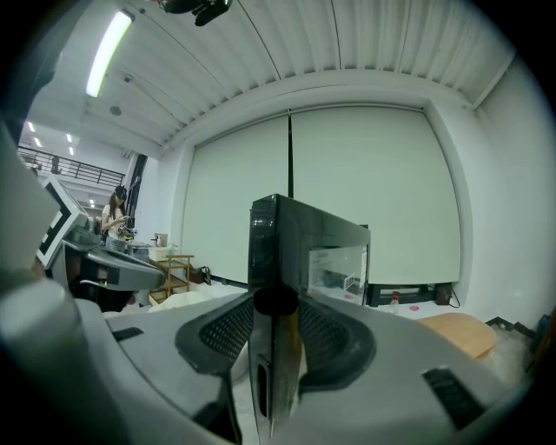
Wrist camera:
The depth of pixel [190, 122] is 157.7cm.
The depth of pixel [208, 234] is 162.2cm.
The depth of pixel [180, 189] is 174.9cm.
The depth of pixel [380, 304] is 92.9cm.
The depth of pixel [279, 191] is 130.4cm.
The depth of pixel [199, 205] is 171.4cm.
